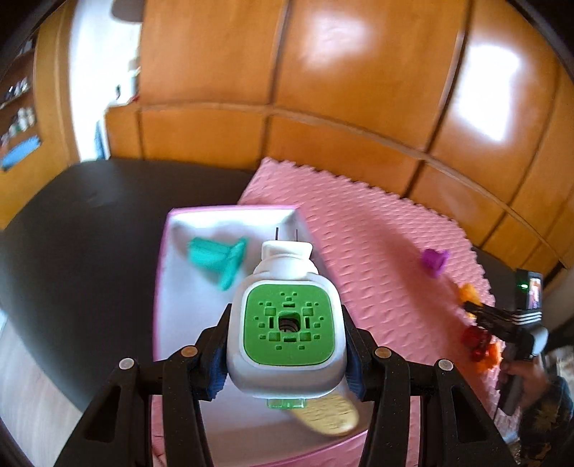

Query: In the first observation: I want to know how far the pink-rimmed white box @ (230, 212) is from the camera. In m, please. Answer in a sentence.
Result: That's 0.297 meters.
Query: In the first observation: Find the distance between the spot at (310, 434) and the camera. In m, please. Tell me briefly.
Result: Estimated at 0.148 meters.
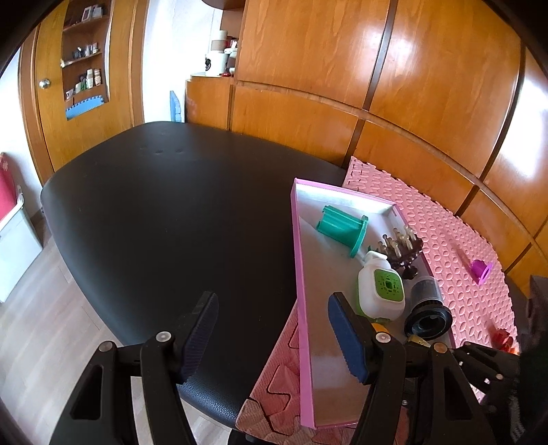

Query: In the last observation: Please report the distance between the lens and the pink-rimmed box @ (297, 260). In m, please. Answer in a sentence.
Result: It's about 0.207 meters away.
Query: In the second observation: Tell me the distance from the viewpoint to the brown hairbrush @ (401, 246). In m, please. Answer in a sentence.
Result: I'd say 0.221 meters.
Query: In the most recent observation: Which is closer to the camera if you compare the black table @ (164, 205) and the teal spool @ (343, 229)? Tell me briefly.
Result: the teal spool
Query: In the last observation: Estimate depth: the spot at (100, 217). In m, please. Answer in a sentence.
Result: I'd estimate 0.282 meters.
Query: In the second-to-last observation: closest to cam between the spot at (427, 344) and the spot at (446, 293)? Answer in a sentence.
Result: I'd say the spot at (427, 344).
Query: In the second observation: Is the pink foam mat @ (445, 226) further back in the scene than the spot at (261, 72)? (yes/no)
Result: no
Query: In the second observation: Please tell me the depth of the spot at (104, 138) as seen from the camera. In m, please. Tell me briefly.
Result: Roughly 1.133 meters from the viewpoint.
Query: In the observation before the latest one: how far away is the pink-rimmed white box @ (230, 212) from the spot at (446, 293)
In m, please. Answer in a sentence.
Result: It comes to 0.382 meters.
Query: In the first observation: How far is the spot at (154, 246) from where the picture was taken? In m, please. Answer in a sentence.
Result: It's 0.302 meters away.
